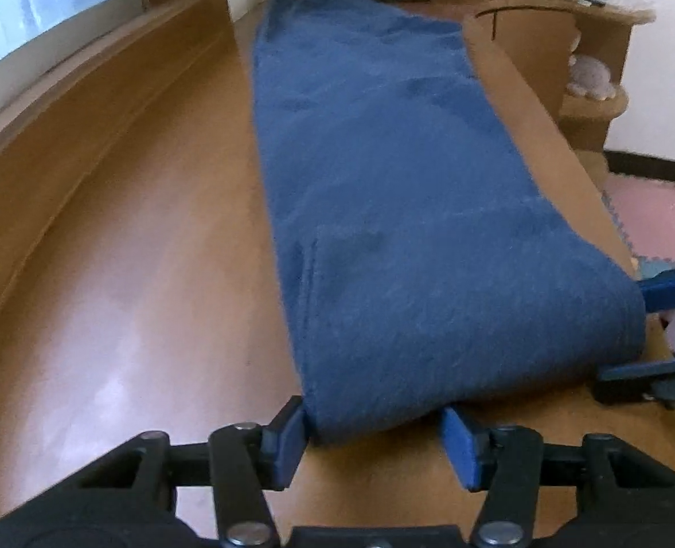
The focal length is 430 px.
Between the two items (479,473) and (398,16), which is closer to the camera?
(479,473)

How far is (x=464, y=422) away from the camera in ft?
0.374

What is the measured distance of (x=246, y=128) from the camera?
1.201 feet

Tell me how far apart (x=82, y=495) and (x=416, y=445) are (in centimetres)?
12.6

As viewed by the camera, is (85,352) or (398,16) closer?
(85,352)

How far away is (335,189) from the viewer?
25.5cm

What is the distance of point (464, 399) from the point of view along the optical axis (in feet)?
0.486

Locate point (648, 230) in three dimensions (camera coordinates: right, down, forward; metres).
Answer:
(1.181, -0.188, 1.323)

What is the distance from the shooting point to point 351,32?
1.631 feet

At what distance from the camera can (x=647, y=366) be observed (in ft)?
0.448

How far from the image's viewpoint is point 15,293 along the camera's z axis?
0.256 meters

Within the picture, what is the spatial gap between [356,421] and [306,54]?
0.440m

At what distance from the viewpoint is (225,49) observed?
585 mm

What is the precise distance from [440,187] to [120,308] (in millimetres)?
202

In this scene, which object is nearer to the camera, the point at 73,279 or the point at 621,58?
the point at 73,279

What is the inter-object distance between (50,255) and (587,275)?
35.2 cm

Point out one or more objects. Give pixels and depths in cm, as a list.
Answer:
- wooden tabletop (107, 287): 24.5 cm
- long dark blue garment (394, 172): 26.0 cm

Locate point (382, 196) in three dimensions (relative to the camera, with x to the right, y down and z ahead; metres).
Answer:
(0.026, -0.044, 0.243)
